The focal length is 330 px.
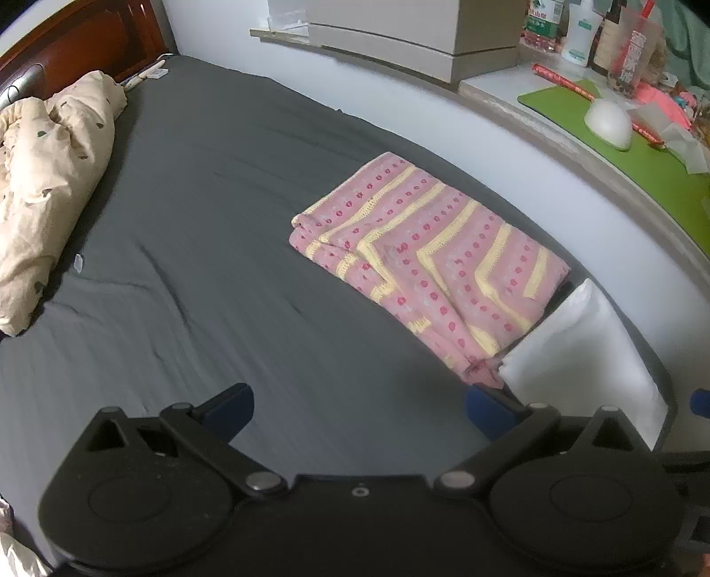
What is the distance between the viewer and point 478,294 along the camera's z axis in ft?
1.03

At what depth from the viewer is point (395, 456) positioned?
0.27 meters

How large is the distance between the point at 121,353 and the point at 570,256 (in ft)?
1.97

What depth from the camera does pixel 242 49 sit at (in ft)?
2.17

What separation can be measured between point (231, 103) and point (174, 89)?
359mm

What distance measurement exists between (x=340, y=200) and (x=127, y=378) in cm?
34.1

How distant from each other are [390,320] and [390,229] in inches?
3.77

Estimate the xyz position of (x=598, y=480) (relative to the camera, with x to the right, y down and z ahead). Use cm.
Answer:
(5.1, 3.8, 4.9)

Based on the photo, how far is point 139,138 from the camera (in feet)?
1.96

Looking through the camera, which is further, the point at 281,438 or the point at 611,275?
the point at 611,275

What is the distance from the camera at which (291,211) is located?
0.42 metres

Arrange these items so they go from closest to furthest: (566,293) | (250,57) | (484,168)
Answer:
(566,293), (484,168), (250,57)

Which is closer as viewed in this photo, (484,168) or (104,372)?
(104,372)

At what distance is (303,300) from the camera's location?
35.8 cm

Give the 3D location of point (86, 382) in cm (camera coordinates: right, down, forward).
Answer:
(-36.5, 10.5, 31.7)

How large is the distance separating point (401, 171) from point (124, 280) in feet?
1.37

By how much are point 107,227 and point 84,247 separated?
0.06m

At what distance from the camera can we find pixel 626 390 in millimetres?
235

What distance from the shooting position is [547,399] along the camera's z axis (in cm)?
24.4

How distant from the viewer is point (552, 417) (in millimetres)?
79

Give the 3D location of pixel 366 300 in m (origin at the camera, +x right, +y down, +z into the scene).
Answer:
(0.006, -0.003, 0.353)

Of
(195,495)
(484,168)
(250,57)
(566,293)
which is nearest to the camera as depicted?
(195,495)

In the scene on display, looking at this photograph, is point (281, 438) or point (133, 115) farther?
point (133, 115)
